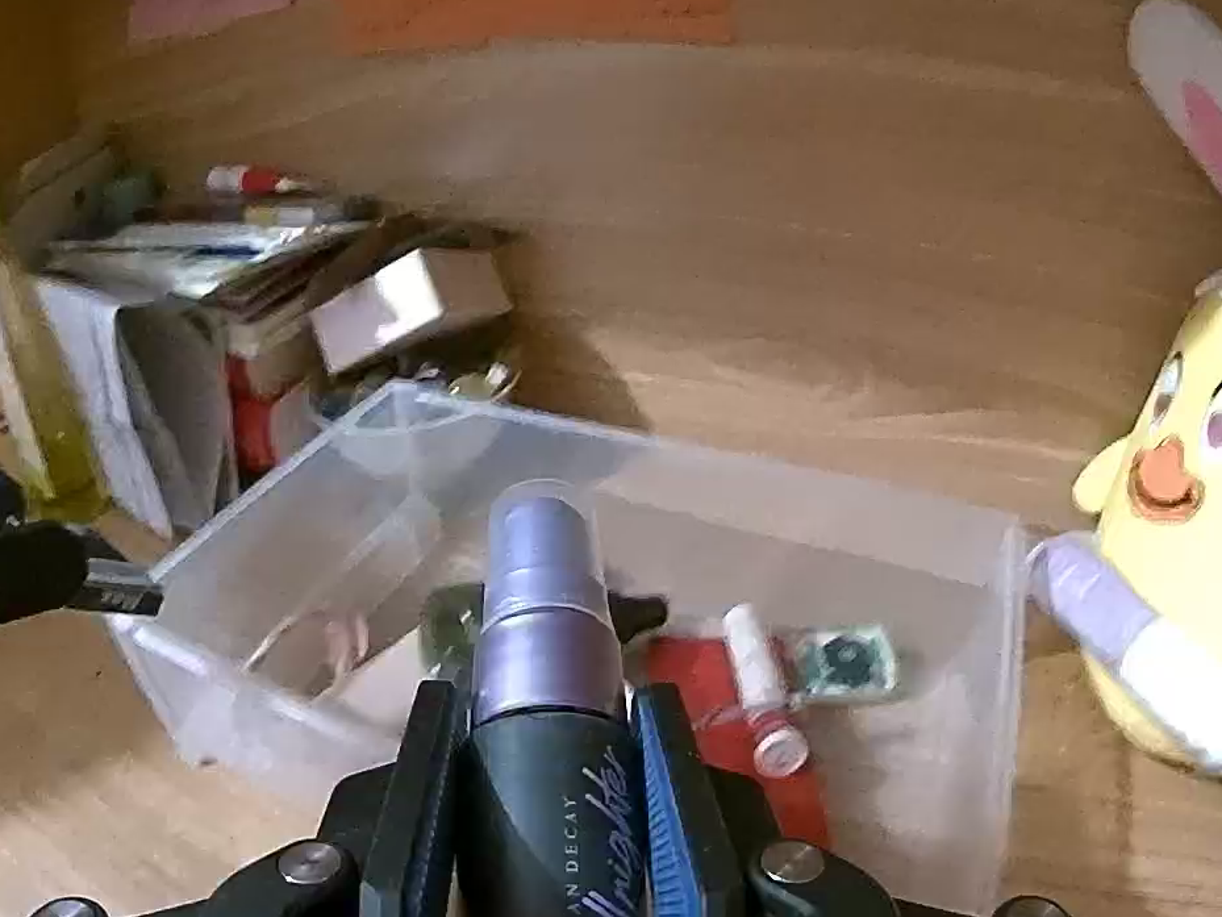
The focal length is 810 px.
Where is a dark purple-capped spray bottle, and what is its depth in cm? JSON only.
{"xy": [550, 766], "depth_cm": 10.0}
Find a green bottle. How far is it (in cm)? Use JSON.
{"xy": [9, 374], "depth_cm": 35.9}
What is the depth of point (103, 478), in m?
0.423
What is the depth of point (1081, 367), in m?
0.298
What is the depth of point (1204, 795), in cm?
21.3
